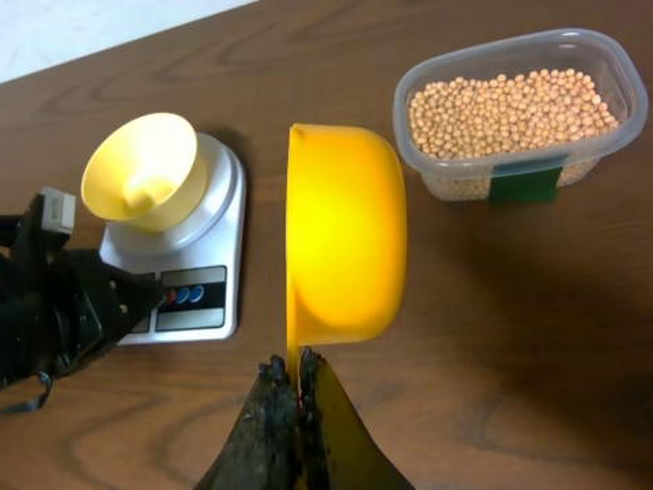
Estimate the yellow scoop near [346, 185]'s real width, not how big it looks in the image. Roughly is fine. 3 cm, roughly.
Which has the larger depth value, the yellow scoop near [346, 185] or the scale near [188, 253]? Probably the scale.
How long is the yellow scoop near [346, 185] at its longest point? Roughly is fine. 5 cm or so.
